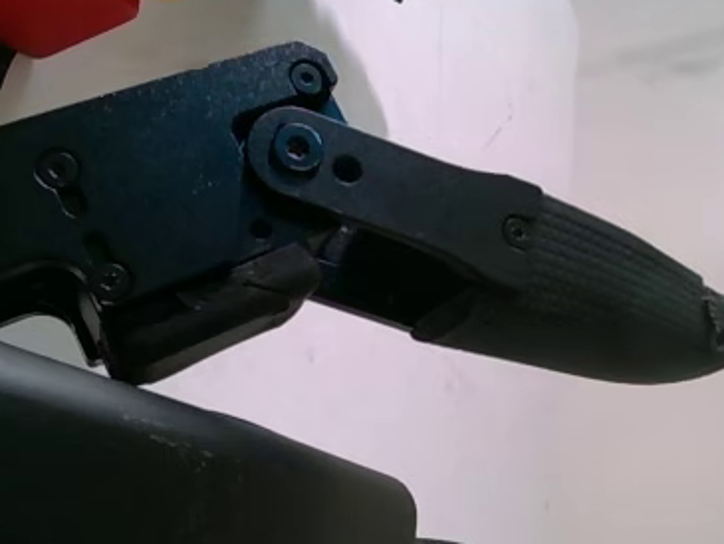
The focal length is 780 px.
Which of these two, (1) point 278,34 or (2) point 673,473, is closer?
(1) point 278,34

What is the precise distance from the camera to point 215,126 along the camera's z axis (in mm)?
90

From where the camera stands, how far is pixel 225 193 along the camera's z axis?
89mm

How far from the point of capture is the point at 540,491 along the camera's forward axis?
1.815ft

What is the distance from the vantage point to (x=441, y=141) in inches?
20.26

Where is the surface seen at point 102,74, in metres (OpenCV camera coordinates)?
(-0.092, -0.070, 0.275)

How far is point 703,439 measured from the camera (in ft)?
2.148

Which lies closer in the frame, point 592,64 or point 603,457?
point 603,457

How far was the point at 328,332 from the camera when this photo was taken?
0.358 m

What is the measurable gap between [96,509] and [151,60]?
26.4 centimetres

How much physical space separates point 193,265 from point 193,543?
0.031m

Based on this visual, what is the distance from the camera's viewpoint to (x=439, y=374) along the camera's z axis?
1.463 feet

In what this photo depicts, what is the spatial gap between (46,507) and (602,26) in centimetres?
92.5

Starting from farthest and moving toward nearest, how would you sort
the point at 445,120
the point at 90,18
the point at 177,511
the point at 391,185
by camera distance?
the point at 445,120 → the point at 90,18 → the point at 391,185 → the point at 177,511

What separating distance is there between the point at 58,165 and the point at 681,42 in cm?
87.8

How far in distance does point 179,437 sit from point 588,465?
26.03 inches

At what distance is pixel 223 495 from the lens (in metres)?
0.070

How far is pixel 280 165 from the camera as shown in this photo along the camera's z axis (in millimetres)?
90

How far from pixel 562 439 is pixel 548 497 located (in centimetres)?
5.4

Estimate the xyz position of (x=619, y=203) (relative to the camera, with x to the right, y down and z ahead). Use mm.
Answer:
(257, -68, 783)

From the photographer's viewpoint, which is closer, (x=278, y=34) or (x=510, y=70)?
(x=278, y=34)

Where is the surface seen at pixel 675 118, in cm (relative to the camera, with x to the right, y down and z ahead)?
(32.1, -15.7, 80.6)

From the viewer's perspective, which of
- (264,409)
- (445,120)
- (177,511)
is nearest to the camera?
(177,511)
